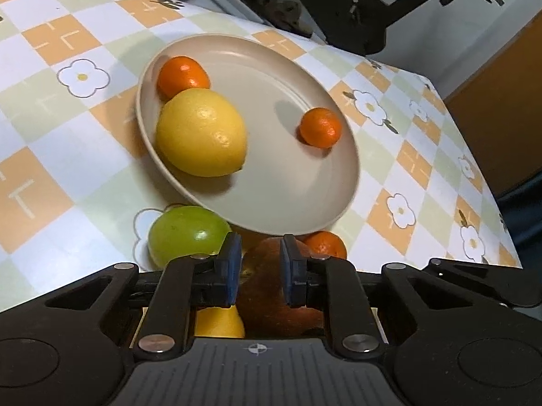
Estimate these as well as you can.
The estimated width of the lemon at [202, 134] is 58 mm.
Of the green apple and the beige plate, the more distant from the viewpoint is the beige plate.
